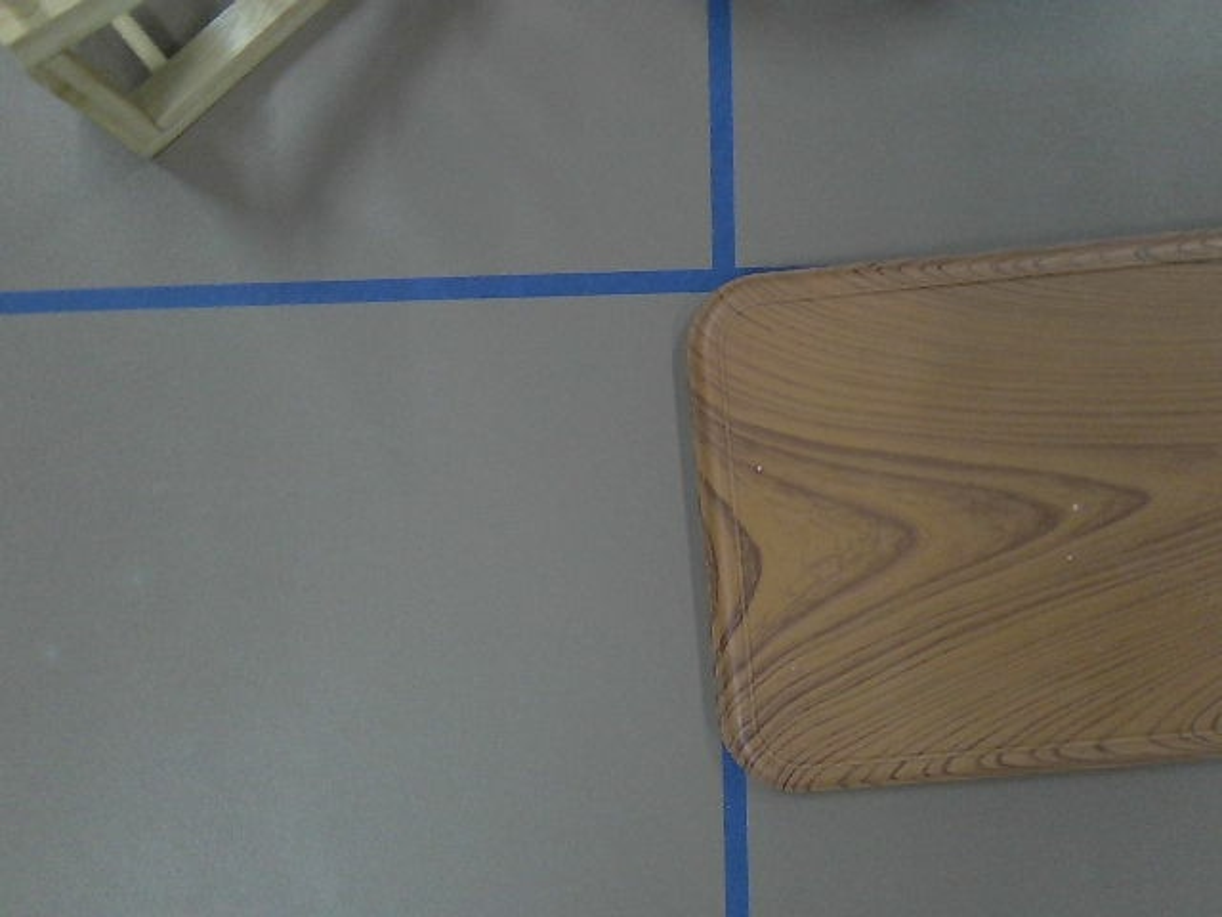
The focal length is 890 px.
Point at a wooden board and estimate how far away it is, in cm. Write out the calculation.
Pixel: (961, 453)
Edge pixels: (951, 258), (994, 774)
Apparent size = √((994 - 951)² + (774 - 258)²) = 518 px
True size ≈ 21.5 cm
Distance = focal length · true size / apparent size = 890 · 21.5 / 518 = 36.9 cm
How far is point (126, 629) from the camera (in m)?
0.40
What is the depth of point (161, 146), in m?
0.39
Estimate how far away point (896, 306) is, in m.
0.37
